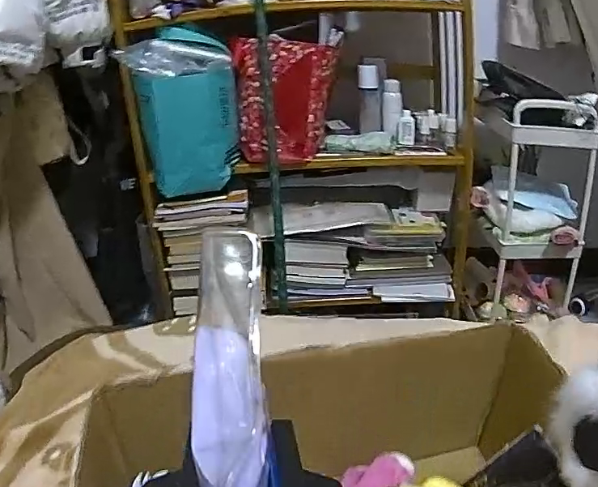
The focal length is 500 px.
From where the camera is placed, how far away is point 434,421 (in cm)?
29.3

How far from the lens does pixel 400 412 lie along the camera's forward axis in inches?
11.13

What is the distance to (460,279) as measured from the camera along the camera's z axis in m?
1.117

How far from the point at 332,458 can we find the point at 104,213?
0.922m

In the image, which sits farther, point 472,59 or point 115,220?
point 115,220

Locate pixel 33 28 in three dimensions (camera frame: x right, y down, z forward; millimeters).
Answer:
(-381, -336, 623)

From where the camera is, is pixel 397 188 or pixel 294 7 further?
pixel 397 188

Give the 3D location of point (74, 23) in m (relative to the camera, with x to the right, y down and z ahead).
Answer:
(-0.375, -0.399, 0.753)

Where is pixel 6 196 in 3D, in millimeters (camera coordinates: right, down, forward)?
(-570, -108, 862)

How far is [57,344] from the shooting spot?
3.221 feet

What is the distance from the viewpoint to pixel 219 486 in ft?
0.275

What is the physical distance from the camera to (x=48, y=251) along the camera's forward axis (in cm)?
93.3

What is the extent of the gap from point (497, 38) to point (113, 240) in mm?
1062

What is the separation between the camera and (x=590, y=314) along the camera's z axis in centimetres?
116.8

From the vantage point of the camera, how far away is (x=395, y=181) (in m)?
1.094

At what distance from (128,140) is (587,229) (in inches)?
51.48

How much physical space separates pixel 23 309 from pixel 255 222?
21.13 inches

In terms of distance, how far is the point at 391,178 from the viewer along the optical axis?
109.0 centimetres

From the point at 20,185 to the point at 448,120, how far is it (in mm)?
897

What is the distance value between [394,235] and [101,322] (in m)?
0.666

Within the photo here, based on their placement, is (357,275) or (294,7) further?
(357,275)
